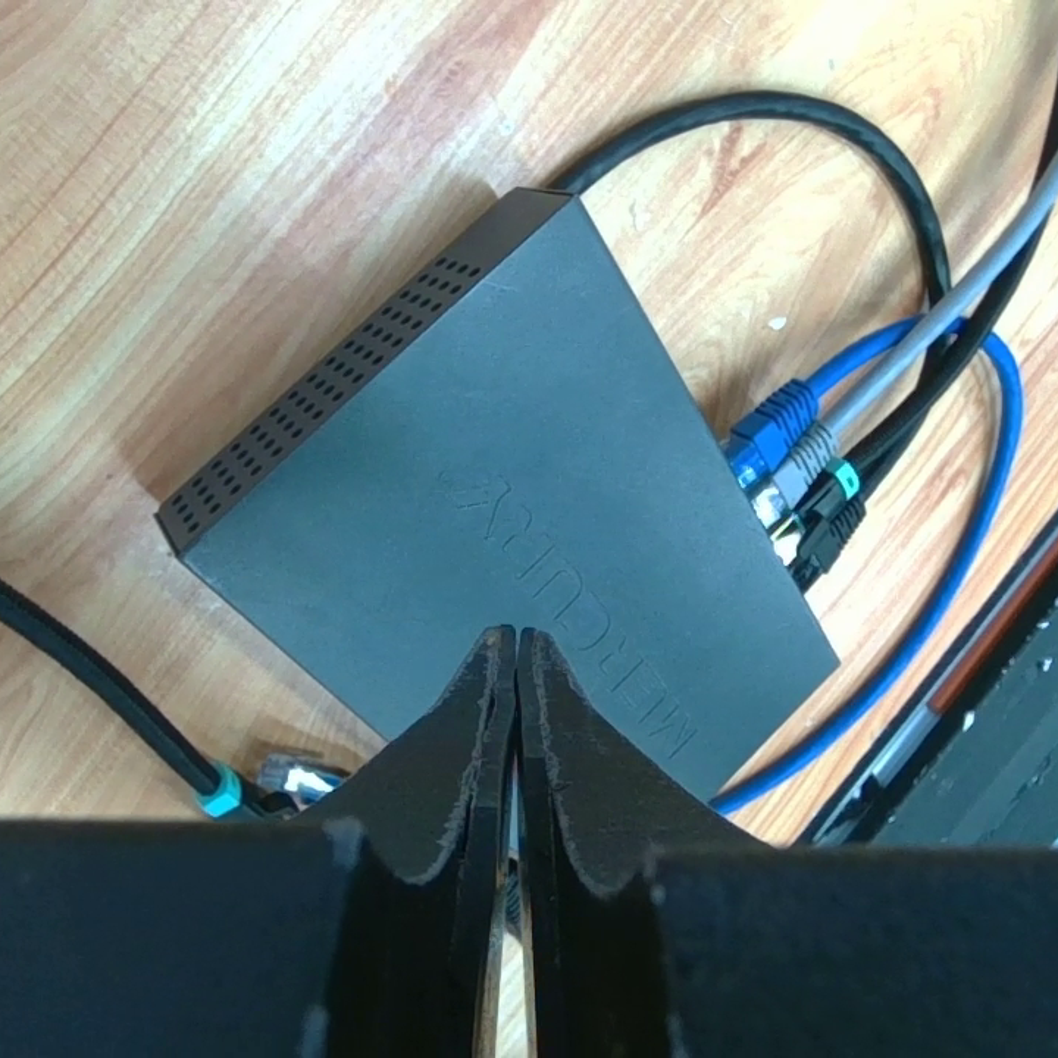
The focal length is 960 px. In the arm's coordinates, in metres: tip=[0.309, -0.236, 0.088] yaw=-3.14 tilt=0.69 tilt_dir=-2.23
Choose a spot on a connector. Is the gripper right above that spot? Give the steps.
Connector: pixel (764, 435)
Going straight down, the gripper lands at: (407, 557)
Gap right in the image: about 0.098 m
Gap up in the image: about 0.013 m
Image right, in the arm's axes = (cos(yaw), sin(yaw)) = (cos(-3.14), sin(-3.14)) = (-1.000, -0.002)
Image up, in the arm's axes = (-sin(yaw), cos(yaw)) = (0.002, -1.000)
Move = gap right * image right + gap up * image up = 0.098 * (-1.000, -0.002) + 0.013 * (0.002, -1.000) = (-0.098, -0.013) m
New position = tip + move = (0.309, -0.236) + (-0.098, -0.013) = (0.211, -0.249) m
Distance to move = sqrt((-0.098)^2 + (-0.013)^2) = 0.099 m
Lined up (within 0.02 m)? 0.099 >= 0.02, so no
